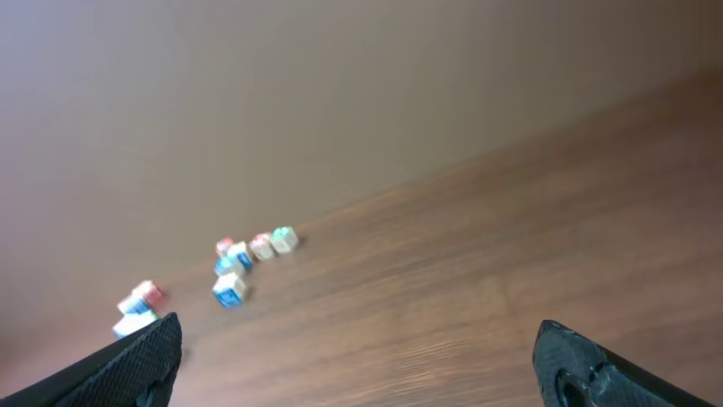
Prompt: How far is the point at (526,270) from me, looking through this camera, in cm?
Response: Approx. 35.0 cm.

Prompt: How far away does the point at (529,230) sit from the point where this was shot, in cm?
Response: Approx. 40.1 cm.

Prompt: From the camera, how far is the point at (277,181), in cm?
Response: Approx. 64.2 cm.

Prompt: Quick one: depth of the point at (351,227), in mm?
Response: Approx. 576 mm.

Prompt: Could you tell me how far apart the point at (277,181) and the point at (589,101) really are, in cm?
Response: Approx. 52.8 cm.

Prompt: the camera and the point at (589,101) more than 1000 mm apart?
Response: No.

